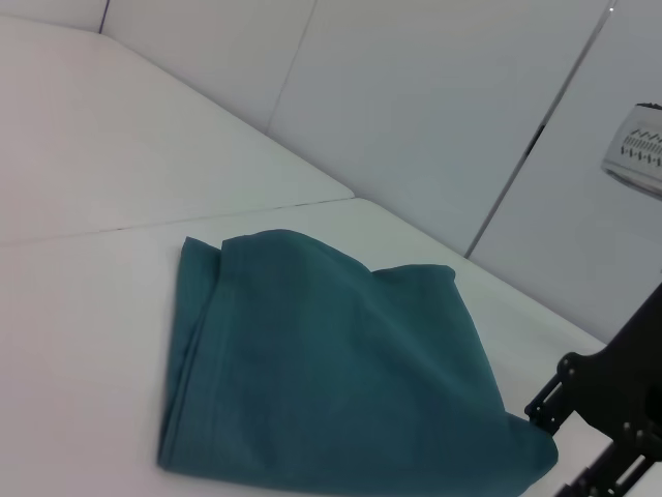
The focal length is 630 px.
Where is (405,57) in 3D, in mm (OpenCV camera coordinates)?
(113, -269, 875)

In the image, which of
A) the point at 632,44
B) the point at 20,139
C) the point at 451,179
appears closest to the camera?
the point at 20,139

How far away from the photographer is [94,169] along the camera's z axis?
62.7 cm

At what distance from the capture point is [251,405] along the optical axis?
0.40 meters

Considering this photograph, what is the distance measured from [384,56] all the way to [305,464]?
2.175 ft

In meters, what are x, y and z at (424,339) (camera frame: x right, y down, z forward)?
(0.089, 0.077, 0.556)

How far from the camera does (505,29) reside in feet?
2.63

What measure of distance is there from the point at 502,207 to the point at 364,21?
329mm

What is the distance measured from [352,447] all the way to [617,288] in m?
0.51

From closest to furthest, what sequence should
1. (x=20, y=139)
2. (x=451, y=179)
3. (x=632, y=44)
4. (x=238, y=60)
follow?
(x=20, y=139) → (x=632, y=44) → (x=451, y=179) → (x=238, y=60)

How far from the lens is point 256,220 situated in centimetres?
68.0

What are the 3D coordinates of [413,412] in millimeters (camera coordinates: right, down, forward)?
(64, 116, 457)

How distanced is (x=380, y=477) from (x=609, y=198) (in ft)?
1.74

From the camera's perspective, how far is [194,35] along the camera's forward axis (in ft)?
3.47

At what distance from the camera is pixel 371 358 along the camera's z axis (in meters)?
0.50

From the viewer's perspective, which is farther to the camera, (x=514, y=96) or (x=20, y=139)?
(x=514, y=96)

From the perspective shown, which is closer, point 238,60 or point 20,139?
point 20,139

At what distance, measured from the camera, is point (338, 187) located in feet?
3.00

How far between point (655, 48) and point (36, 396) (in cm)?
72.1

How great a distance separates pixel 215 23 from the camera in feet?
3.39

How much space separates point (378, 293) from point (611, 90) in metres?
0.40

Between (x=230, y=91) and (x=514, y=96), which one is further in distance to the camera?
(x=230, y=91)

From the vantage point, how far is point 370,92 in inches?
35.81
